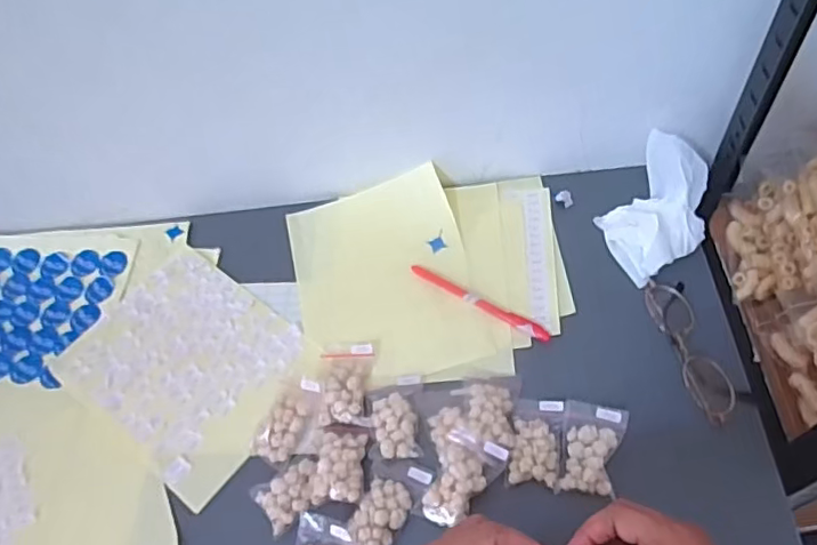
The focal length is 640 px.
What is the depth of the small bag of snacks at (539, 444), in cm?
52.2
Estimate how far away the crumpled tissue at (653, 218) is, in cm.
60.1
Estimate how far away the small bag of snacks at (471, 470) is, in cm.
50.2
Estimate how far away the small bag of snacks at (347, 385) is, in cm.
55.1
